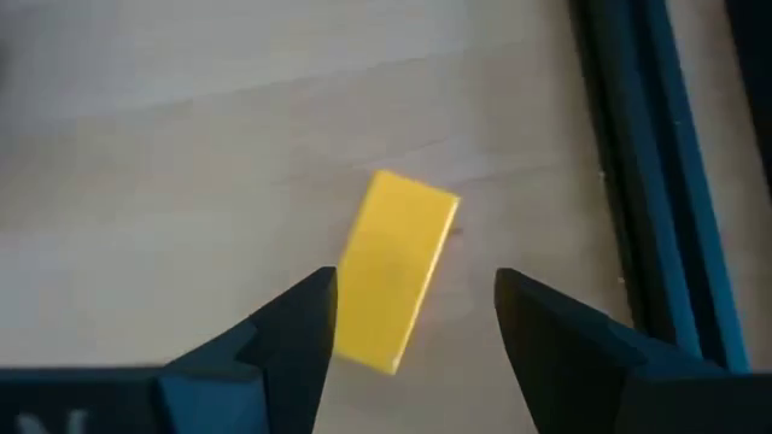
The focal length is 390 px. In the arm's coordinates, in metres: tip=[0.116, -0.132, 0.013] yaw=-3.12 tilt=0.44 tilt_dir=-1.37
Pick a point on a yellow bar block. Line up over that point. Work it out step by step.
Yellow bar block: at (395, 268)
Spot straight below the gripper: (421, 275)
Error right in the picture ≈ -0.009 m
Error up in the picture ≈ 0.002 m
Picture right, in the arm's axes = (cos(yaw), sin(yaw)) = (cos(-3.12), sin(-3.12)) = (-1.000, -0.022)
Picture up, in the arm's axes = (-sin(yaw), cos(yaw)) = (0.022, -1.000)
Move = error right * picture right + error up * picture up = -0.009 * (-1.000, -0.022) + 0.002 * (0.022, -1.000) = (0.009, -0.002) m
Target = tip + move = (0.116, -0.132) + (0.009, -0.002) = (0.125, -0.134) m
Length of the move = sqrt(0.009^2 + (-0.002)^2) = 0.009 m
Already lined up (within 0.02 m)? 0.009 < 0.02, so yes
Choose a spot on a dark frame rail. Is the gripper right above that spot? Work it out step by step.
Dark frame rail: at (645, 181)
Spot straight below the gripper: (421, 275)
Error right in the picture ≈ 0.074 m
Error up in the picture ≈ 0.031 m
Picture right, in the arm's axes = (cos(yaw), sin(yaw)) = (cos(-3.12), sin(-3.12)) = (-1.000, -0.022)
Picture up, in the arm's axes = (-sin(yaw), cos(yaw)) = (0.022, -1.000)
Move = error right * picture right + error up * picture up = 0.074 * (-1.000, -0.022) + 0.031 * (0.022, -1.000) = (-0.073, -0.033) m
Target = tip + move = (0.116, -0.132) + (-0.073, -0.033) = (0.043, -0.165) m
Length of the move = sqrt((-0.073)^2 + (-0.033)^2) = 0.080 m
Lined up (within 0.02 m)? 0.080 >= 0.02, so no
